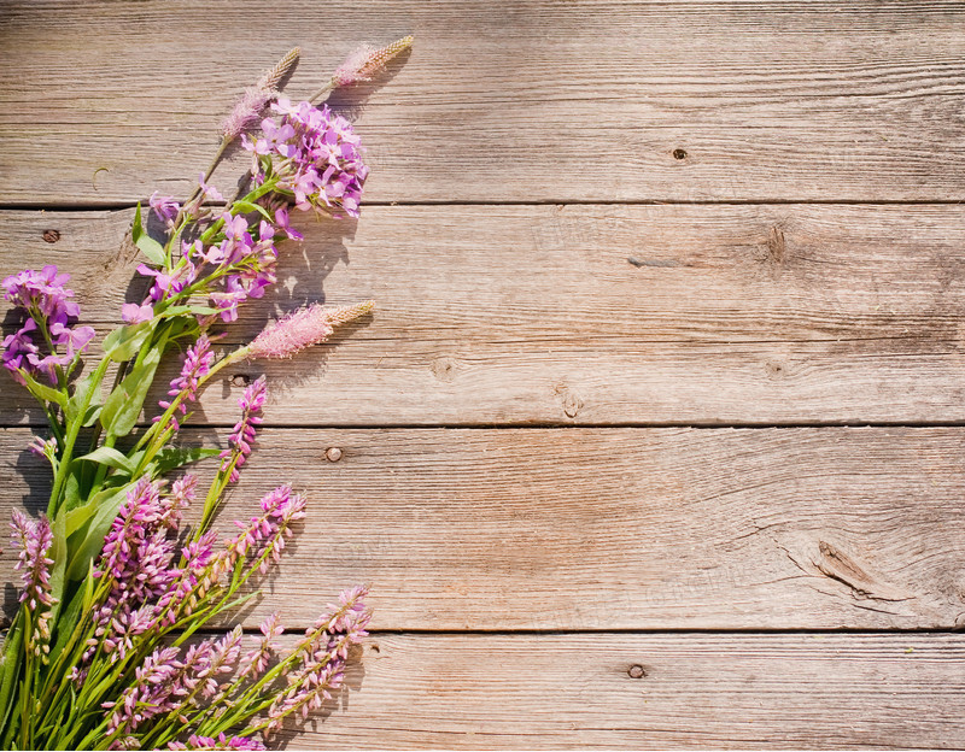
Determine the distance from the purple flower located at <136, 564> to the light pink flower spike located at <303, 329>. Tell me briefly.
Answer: Estimated: 130 mm.
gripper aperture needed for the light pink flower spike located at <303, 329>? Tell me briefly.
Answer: I'd put it at 18 mm.
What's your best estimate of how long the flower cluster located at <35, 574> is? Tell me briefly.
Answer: 60 mm, roughly.
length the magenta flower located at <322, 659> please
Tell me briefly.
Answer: I'd put the magenta flower located at <322, 659> at 81 mm.
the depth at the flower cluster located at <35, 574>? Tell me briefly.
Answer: The flower cluster located at <35, 574> sits about 380 mm away.
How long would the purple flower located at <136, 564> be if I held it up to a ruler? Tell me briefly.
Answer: Roughly 80 mm at its longest.
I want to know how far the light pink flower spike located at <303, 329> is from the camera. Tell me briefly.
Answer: Close to 415 mm.
